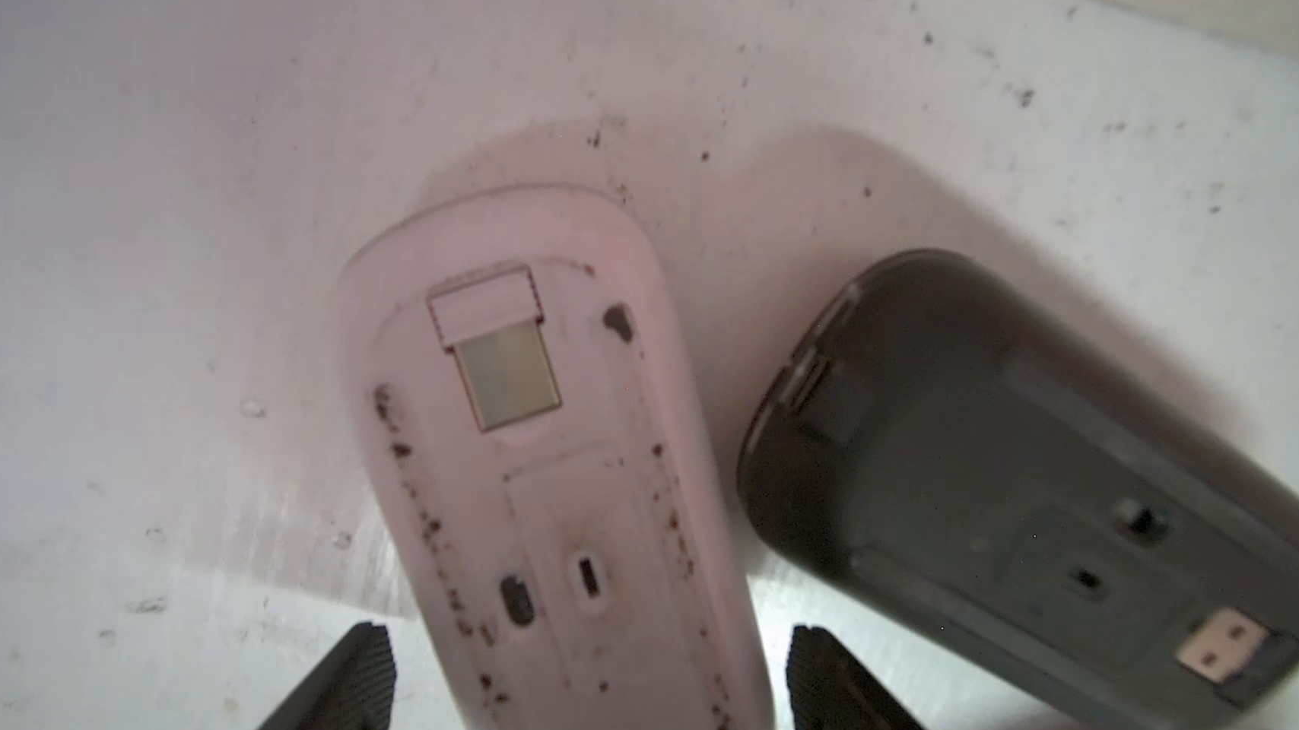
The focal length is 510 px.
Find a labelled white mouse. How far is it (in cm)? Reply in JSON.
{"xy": [521, 389], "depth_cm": 7.3}
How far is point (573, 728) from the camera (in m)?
0.083
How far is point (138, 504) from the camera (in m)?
0.100
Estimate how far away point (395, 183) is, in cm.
8.9
